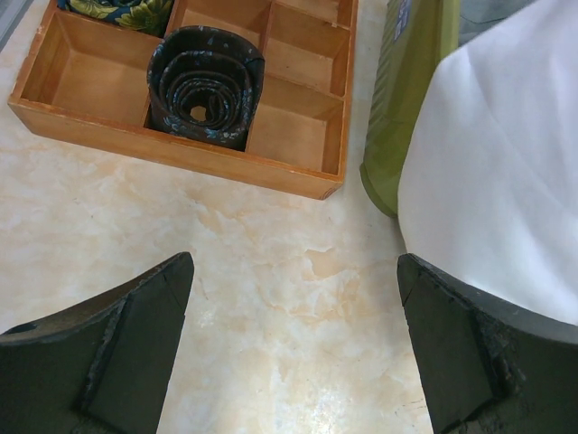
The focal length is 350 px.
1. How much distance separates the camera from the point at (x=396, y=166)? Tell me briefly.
The point at (x=396, y=166) sits about 29.9 cm away.
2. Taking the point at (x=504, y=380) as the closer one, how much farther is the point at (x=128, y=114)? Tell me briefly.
Depth difference is 24.2 cm.
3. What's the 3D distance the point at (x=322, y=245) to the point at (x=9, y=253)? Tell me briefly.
It comes to 25.5 cm.
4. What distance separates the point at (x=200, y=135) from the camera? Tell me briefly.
That's 26.7 cm.
